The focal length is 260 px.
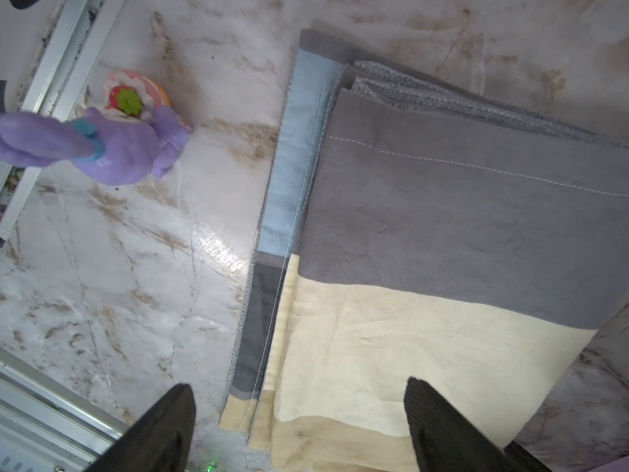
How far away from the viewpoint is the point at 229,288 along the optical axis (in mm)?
187

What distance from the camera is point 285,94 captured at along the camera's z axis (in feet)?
0.493

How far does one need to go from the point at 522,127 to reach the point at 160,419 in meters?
0.209

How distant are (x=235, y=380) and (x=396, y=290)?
0.147m

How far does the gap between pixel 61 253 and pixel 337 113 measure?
8.13 inches

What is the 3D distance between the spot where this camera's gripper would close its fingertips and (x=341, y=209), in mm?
101

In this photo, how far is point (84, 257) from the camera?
178 millimetres

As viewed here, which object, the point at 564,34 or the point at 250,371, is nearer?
the point at 564,34

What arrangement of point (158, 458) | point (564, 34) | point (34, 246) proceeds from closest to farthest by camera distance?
1. point (158, 458)
2. point (564, 34)
3. point (34, 246)

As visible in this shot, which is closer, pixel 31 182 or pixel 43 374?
pixel 31 182

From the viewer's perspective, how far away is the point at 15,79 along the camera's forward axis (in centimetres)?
14.5

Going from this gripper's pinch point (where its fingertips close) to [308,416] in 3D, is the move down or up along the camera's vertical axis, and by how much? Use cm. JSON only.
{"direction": "down", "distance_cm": 8.6}

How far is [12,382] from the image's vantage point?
209mm

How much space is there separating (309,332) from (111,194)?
15.9 centimetres

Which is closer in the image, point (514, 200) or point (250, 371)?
point (514, 200)

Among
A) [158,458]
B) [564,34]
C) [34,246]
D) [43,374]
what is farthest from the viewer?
[43,374]

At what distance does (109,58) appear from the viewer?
0.144 m

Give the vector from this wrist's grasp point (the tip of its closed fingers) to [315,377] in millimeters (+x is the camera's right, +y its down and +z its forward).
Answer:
(5, 50, 108)

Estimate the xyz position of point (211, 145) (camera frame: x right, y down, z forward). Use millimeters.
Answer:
(-62, -51, 157)

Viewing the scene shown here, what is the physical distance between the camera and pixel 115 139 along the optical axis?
10.7 cm

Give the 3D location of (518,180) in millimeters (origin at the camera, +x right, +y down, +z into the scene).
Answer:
(118, -30, 161)

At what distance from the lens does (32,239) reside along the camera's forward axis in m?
0.173

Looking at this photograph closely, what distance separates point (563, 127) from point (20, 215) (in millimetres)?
340

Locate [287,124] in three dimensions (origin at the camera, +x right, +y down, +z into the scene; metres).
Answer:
(-0.016, -0.060, 0.155)

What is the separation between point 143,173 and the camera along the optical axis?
0.122 m

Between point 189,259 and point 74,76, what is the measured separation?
11.8 cm

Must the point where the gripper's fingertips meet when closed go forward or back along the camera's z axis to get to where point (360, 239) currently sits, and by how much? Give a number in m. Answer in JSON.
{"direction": "forward", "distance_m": 0.079}
